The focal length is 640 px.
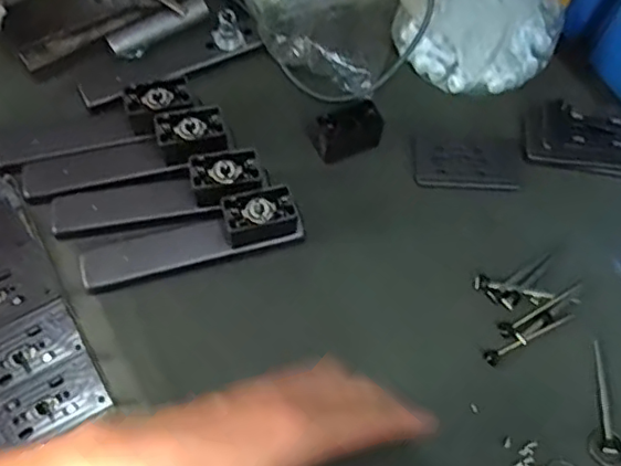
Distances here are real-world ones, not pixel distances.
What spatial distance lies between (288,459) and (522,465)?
195mm

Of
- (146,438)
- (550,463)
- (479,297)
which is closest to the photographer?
(146,438)

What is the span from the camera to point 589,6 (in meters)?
0.553

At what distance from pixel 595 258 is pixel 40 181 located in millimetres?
441

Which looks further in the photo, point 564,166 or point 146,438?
point 564,166

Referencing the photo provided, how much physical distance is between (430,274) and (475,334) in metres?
0.056

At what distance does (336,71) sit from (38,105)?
25.6 cm

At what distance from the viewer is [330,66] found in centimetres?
55.9

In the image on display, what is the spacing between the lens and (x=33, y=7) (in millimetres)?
558

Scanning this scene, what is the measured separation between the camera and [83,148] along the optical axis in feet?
1.694

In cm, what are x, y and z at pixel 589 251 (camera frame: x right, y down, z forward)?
(22.1, 1.4, 50.4)

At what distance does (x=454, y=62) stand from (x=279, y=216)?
23.8cm

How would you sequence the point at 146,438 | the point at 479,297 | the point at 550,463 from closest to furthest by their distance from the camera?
the point at 146,438, the point at 550,463, the point at 479,297

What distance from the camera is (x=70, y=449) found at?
334 millimetres

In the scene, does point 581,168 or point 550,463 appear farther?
point 581,168

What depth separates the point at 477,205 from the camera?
0.514 meters

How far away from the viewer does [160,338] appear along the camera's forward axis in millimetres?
471

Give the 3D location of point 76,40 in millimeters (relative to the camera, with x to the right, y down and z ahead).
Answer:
(-202, -167, 550)

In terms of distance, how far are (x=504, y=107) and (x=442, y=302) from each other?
0.651 feet

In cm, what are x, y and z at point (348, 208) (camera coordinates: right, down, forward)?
(3.1, -2.0, 51.5)

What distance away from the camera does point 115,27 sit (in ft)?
1.837

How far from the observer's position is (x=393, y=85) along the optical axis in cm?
57.3

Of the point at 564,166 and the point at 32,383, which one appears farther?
the point at 564,166
